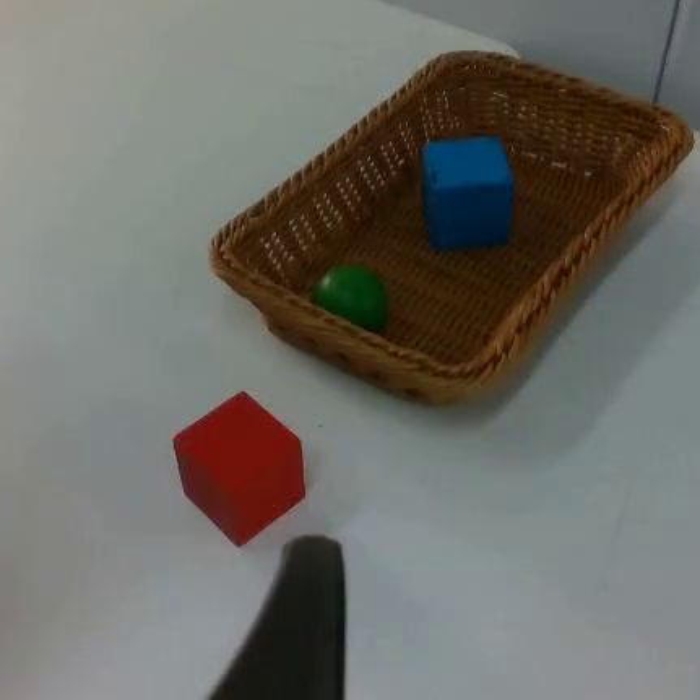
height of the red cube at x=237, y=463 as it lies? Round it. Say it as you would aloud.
Five centimetres.
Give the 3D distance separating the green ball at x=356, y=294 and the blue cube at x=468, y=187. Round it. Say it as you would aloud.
Ten centimetres.
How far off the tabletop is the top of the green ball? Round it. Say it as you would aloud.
Five centimetres.
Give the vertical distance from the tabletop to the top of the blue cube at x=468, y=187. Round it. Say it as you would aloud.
Seven centimetres.
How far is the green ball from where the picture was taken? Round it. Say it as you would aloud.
Fifty-six centimetres.
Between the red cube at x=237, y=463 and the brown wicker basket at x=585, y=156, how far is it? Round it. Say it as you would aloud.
Thirty-five centimetres.
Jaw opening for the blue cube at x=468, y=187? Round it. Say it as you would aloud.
Six centimetres.
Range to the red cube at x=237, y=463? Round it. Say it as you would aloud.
Forty-nine centimetres.
